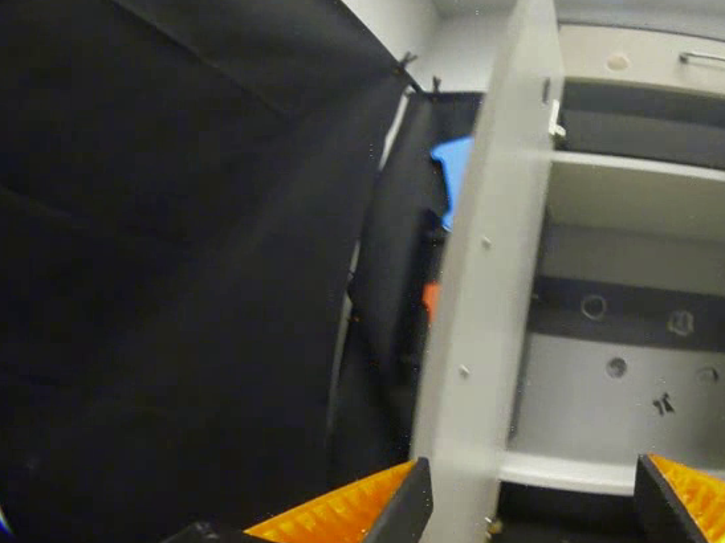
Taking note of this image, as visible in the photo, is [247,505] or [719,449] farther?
[247,505]

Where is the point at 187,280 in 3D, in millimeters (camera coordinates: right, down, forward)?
(-346, 17, 774)

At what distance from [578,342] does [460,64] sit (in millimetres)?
2019

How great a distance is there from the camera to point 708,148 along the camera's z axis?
18.93 inches

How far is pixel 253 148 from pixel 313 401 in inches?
27.01

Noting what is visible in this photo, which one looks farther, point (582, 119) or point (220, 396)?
point (220, 396)

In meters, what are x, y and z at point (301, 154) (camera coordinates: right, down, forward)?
(-0.162, -0.306, 0.979)

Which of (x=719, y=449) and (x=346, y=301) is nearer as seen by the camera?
(x=719, y=449)

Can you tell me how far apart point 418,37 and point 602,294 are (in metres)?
2.16

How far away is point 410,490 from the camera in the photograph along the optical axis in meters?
0.12

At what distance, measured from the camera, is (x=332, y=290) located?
110.8cm

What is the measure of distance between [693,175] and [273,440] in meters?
1.01

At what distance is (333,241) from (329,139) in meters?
0.29

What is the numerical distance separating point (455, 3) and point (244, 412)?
2.59 meters

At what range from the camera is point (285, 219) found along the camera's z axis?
0.96 m

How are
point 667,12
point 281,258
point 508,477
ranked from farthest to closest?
point 667,12 > point 281,258 > point 508,477

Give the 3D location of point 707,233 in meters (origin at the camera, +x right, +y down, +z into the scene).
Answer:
(0.531, -0.074, 0.501)

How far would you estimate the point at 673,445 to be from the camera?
489mm

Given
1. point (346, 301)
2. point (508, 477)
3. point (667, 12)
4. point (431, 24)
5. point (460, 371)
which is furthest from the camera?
point (431, 24)

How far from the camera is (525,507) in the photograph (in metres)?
0.58

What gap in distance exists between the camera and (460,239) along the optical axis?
0.23 metres

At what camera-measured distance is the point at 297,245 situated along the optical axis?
1.00m

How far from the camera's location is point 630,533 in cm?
47.9
